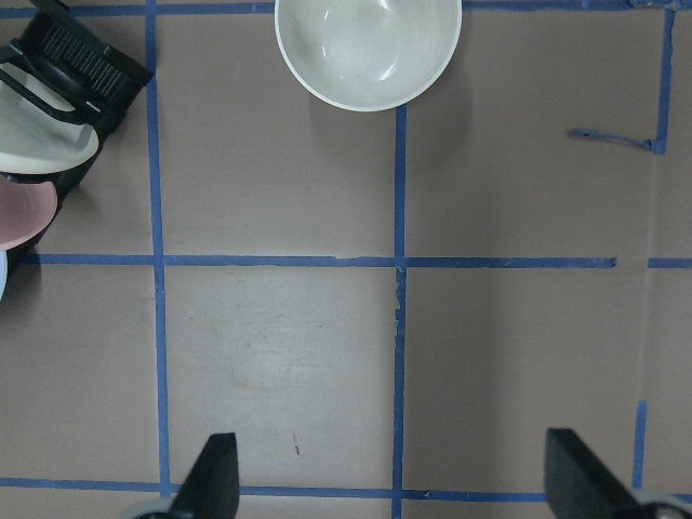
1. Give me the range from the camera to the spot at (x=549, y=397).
51.6 centimeters.
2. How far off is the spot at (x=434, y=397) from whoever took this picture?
The depth is 51.9 centimeters.
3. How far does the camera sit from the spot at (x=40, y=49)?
Roughly 46.1 centimeters.
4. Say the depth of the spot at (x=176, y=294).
50.9 centimeters from the camera.
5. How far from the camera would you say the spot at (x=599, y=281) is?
Roughly 49.1 centimeters.
